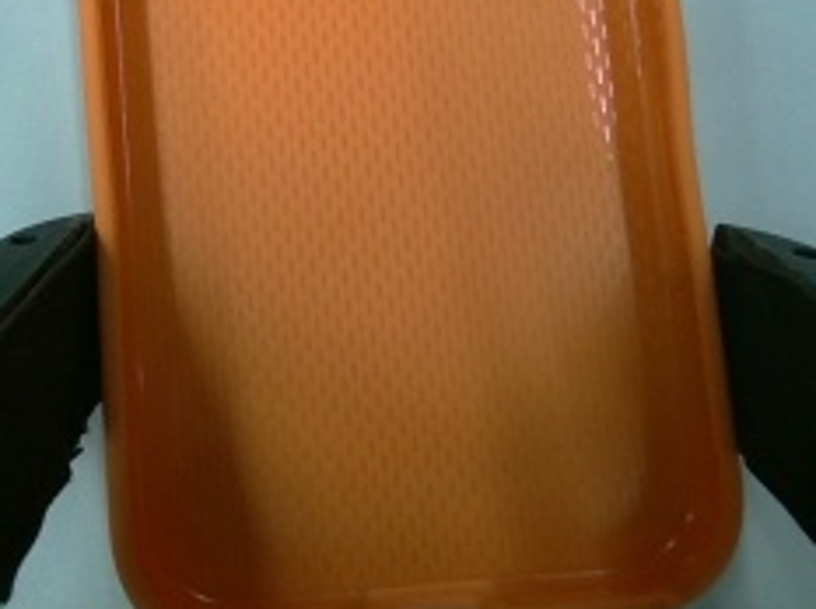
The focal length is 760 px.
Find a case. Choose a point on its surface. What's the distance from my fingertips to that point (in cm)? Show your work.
Where the fingertips would meet: pixel (384, 247), depth ≈ 11.2 cm
Case: pixel (397, 218), depth ≈ 9.7 cm
Forward = object depth - fingertip depth = 9.7 - 11.2 = -1.5 cm
Right of the fingertips ≈ 0.0 cm
Down from the fingertips ≈ -0.4 cm
Straight-line distance = √(forward² + right² + down²) = √((-1.5)² + 0.0² + (-0.4)²) = 1.6 cm
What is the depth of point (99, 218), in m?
0.090
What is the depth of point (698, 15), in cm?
10.0
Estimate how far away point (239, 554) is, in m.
0.093
